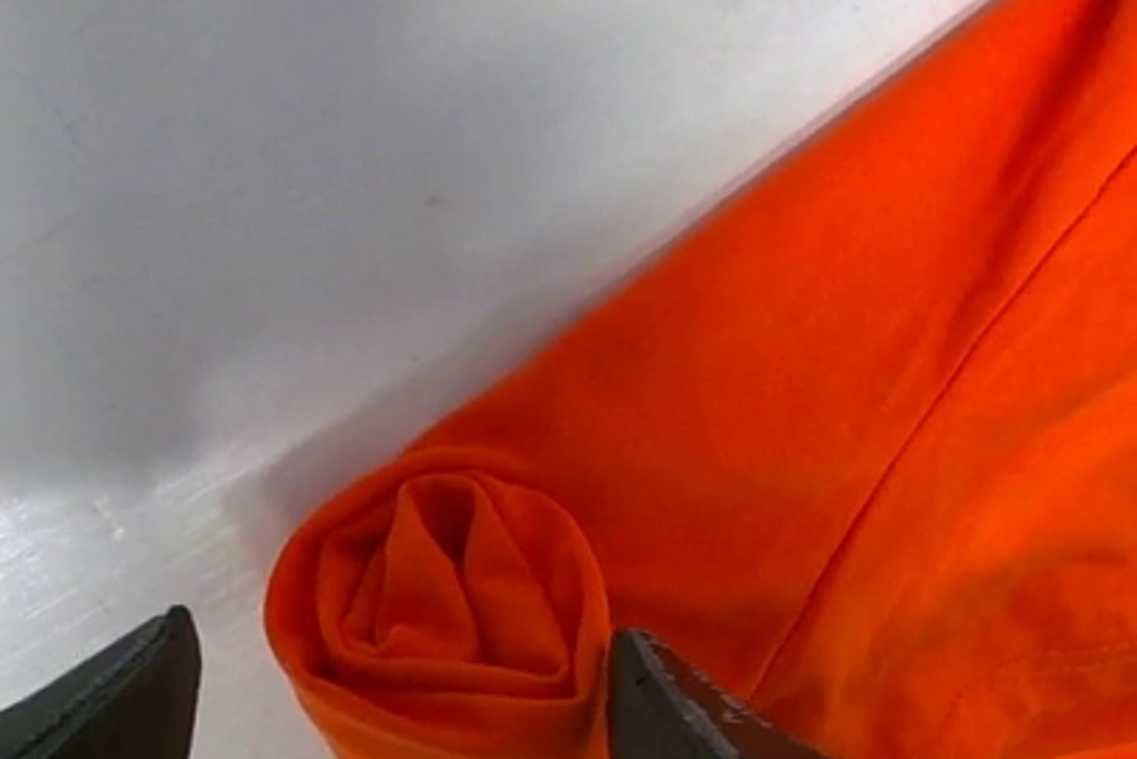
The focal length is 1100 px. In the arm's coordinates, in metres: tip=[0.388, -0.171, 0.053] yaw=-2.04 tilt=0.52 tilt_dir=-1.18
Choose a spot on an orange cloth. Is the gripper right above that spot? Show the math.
Orange cloth: pixel (956, 446)
Spot straight below the gripper: (340, 541)
Gap right in the image ~ 0.123 m
Gap up in the image ~ -0.002 m
Image right, in the arm's axes = (cos(yaw), sin(yaw)) = (cos(-2.04), sin(-2.04)) = (-0.452, -0.892)
Image up, in the arm's axes = (-sin(yaw), cos(yaw)) = (0.892, -0.452)
Move = gap right * image right + gap up * image up = 0.123 * (-0.452, -0.892) + (-0.002) * (0.892, -0.452) = (-0.057, -0.109) m
New position = tip + move = (0.388, -0.171) + (-0.057, -0.109) = (0.331, -0.280) m
Length of the move = sqrt((-0.057)**2 + (-0.109)**2) = 0.123 m
Lined up (within 0.02 m)? 0.123 >= 0.02, so no
